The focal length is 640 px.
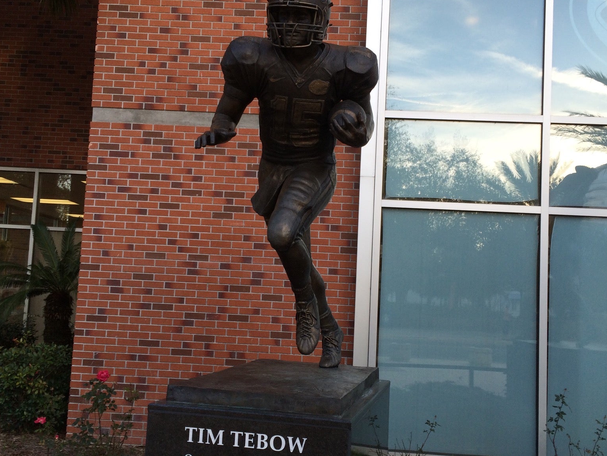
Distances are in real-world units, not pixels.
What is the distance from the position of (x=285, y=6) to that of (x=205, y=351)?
3920 millimetres

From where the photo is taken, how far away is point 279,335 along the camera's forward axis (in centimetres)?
629

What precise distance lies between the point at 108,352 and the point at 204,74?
297 cm

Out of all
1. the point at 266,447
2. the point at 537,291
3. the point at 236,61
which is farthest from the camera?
the point at 537,291

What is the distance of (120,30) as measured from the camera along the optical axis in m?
6.74

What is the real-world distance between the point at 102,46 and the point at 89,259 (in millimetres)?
2203

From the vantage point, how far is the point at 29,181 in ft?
35.0

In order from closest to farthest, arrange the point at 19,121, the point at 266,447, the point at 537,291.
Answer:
1. the point at 266,447
2. the point at 537,291
3. the point at 19,121

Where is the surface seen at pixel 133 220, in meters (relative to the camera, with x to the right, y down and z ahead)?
(-1.73, -0.07, 6.56)

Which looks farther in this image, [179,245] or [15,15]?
[15,15]

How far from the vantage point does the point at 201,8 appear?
668 centimetres

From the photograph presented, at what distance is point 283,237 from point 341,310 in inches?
116

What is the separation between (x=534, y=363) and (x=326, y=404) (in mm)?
3823

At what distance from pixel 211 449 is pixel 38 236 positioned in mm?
6701

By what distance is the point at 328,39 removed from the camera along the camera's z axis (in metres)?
6.50

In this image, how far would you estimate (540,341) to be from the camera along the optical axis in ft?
19.9

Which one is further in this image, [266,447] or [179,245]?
[179,245]

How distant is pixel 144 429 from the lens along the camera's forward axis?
623cm

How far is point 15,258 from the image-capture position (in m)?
10.8

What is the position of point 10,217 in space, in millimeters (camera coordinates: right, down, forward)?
(-4876, -164, 10812)

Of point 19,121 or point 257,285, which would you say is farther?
point 19,121

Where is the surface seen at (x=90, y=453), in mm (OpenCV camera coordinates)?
(-1712, 1809, 5146)

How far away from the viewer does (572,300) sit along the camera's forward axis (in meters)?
6.14
